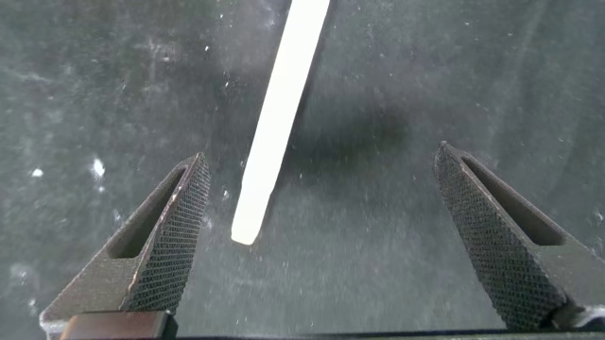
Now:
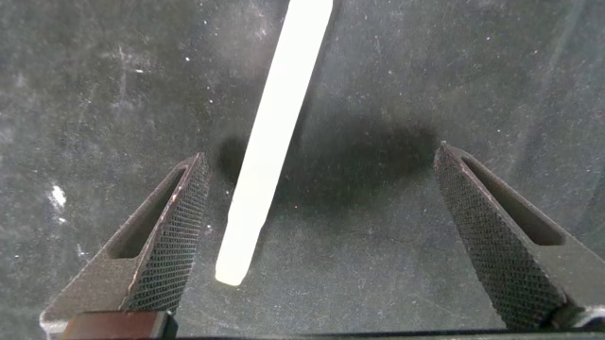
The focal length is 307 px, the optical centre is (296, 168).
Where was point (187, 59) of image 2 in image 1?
[207, 47]
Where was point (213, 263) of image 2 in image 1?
[229, 225]
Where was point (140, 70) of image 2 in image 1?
[167, 58]
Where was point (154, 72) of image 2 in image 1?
[179, 59]
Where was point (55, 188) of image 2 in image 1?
[95, 161]
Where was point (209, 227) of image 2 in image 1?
[226, 193]
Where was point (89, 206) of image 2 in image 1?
[124, 176]
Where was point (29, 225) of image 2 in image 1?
[74, 193]
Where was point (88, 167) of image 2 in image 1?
[123, 142]
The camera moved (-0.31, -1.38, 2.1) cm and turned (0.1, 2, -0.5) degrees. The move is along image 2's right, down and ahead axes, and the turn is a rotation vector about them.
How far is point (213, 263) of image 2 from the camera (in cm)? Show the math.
Match in image 1: (229, 225)
Lens distortion: small
Without the rotation = (229, 225) rotated by (-0.1, -2, 0.5) degrees = (217, 225)
Shift in y = 225 − 263 = -38 px
Pixels from centre = 225 − 168 = 57 px
Depth = (focal length × move down − pixels from centre × move ahead) / shift = (307 × (-1.38) − 57 × 2.1) / (-38) = (-423.66 − 119.7) / (-38) = -543.36 / (-38) = 14.3 cm
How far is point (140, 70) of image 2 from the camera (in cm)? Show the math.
Match in image 1: (167, 58)
Lens distortion: small
Without the rotation = (167, 58) rotated by (-0.1, -2, 0.5) degrees = (155, 56)
Shift in x = 155 − 140 = 15 px
Pixels from centre = 155 − 296 = -141 px
Depth = (focal length × move right − pixels from centre × move ahead) / shift = (307 × (-0.31) − (-141) × 2.1) / 15 = (-95.17 − (-296.1)) / 15 = 200.93 / 15 = 13.4 cm
